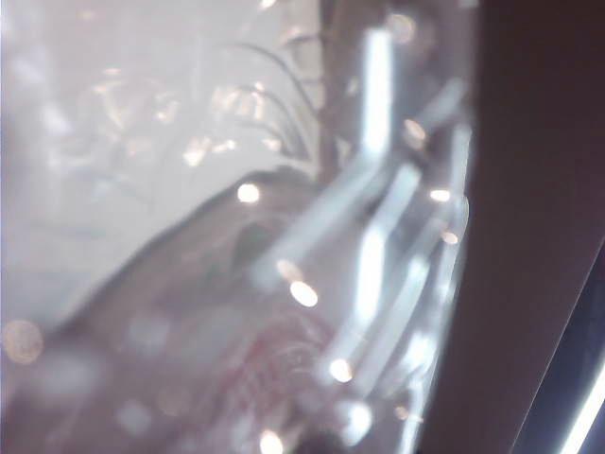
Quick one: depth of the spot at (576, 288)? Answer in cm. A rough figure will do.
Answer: 48 cm or so.
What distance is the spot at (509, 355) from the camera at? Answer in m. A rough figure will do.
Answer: Estimated at 0.52 m.
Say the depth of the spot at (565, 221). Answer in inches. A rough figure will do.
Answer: 19 in, roughly.
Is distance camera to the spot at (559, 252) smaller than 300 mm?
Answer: no
